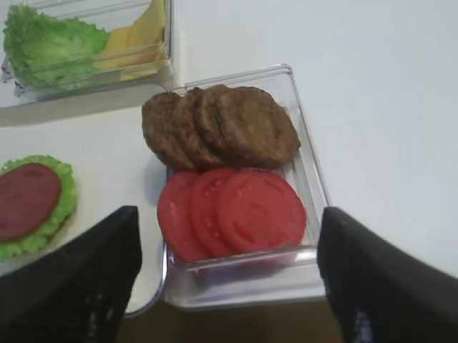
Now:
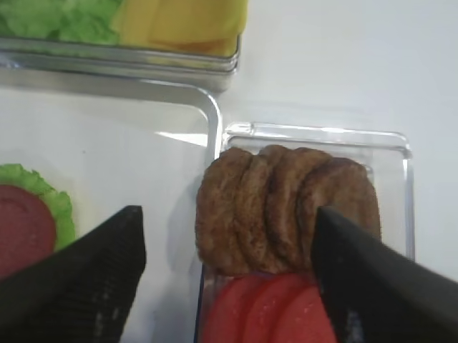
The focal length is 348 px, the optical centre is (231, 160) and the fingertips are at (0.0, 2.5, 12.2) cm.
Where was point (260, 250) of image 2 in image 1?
[193, 141]
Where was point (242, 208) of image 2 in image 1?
[176, 117]
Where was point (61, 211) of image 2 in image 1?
[64, 173]
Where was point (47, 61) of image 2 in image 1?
[54, 89]
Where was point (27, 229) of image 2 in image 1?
[41, 187]
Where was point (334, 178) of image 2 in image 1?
[238, 91]
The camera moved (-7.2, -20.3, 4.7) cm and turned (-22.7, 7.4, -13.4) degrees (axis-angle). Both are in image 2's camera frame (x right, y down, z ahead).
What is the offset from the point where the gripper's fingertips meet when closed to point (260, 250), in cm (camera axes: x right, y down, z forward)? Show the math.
Same point in image 1: (193, 141)
Lens distortion: small
With the camera's turn undone = (193, 141) rotated by (22.7, -7.4, 13.4) degrees = (163, -25)
Disparity in y = -25 - 250 = -275 px
Pixels from centre = -25 - 160 = -185 px
Depth = (focal length · move down - pixels from centre · move ahead) / disparity = (348 · (-20.3) - (-185) · 4.7) / (-275) = (-7064.4 - (-869.5)) / (-275) = -6194.9 / (-275) = 22.5 cm
Right of the camera = (x - centre x) · depth / focal length = (260 - 231) · 22.5 / 348 = 1.9 cm
Down from the camera = (y - centre y) · depth / focal length = (250 - 160) · 22.5 / 348 = 5.8 cm
Offset = (right, down, depth) - fingertips = (1.9, 5.8, 22.5) - (0.0, 2.5, 12.2) = (1.9, 3.3, 10.3) cm
Would closing now pinch that exact spot? no
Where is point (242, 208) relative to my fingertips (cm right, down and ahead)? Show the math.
Same point in image 1: (176, 117)
Lens distortion: small
With the camera's turn undone = (176, 117) rotated by (22.7, -7.4, 13.4) degrees = (148, -62)
Disparity in y = -62 - 208 = -270 px
Pixels from centre = -62 - 160 = -222 px
Depth = (focal length · move down - pixels from centre · move ahead) / disparity = (348 · (-20.3) - (-222) · 4.7) / (-270) = (-7064.4 - (-1043.4)) / (-270) = -6021 / (-270) = 22.3 cm
Right of the camera = (x - centre x) · depth / focal length = (242 - 231) · 22.3 / 348 = 0.7 cm
Down from the camera = (y - centre y) · depth / focal length = (208 - 160) · 22.3 / 348 = 3.1 cm
Offset = (right, down, depth) - fingertips = (0.7, 3.1, 22.3) - (0.0, 2.5, 12.2) = (0.7, 0.6, 10.1) cm
Would closing now pinch that exact spot? no
